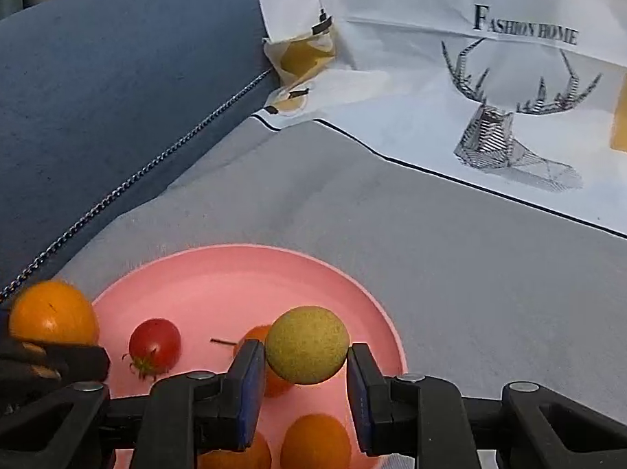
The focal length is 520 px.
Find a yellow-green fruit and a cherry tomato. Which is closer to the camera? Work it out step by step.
Yellow-green fruit: pixel (308, 335), depth ≈ 14.3 cm
Cherry tomato: pixel (154, 343), depth ≈ 28.4 cm
Compare the depths: 14.3 < 28.4
Answer: yellow-green fruit
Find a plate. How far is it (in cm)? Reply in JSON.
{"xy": [229, 281], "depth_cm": 34.0}
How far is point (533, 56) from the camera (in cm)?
48.6
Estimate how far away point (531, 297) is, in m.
0.338
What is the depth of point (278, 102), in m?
0.548
